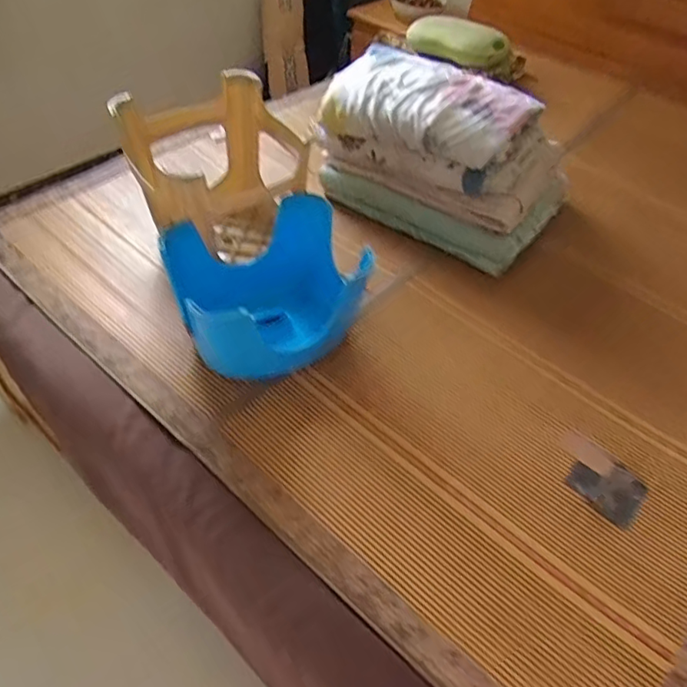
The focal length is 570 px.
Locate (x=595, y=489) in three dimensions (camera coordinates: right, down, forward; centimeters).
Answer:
(39.4, 22.9, 88.7)

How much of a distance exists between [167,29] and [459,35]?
1.24 m

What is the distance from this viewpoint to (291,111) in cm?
163.9

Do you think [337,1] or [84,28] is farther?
[337,1]

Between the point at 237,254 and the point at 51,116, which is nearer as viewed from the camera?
the point at 237,254

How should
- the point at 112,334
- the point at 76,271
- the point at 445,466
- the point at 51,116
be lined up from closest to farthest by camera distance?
1. the point at 445,466
2. the point at 112,334
3. the point at 76,271
4. the point at 51,116

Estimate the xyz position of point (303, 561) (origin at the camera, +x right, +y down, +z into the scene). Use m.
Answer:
(-0.054, 0.296, 0.771)

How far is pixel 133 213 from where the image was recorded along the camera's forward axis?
125.3cm

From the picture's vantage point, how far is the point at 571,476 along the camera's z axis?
897 millimetres

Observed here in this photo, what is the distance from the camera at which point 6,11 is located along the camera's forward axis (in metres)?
1.75

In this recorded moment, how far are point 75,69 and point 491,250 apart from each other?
1681mm

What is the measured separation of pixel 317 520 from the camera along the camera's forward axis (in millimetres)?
816

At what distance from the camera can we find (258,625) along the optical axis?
2.464ft

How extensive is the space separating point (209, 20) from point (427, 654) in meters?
2.48

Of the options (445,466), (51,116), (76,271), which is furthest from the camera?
(51,116)

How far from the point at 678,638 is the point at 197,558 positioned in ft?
2.16

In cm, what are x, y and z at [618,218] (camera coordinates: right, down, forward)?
(73.2, -33.2, 150.8)

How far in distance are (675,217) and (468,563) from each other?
104.5 centimetres

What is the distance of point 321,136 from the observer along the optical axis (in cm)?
125.1

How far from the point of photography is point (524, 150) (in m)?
1.14

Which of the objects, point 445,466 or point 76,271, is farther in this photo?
point 76,271

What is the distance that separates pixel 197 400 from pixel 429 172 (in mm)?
640

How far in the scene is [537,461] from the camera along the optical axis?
905 mm
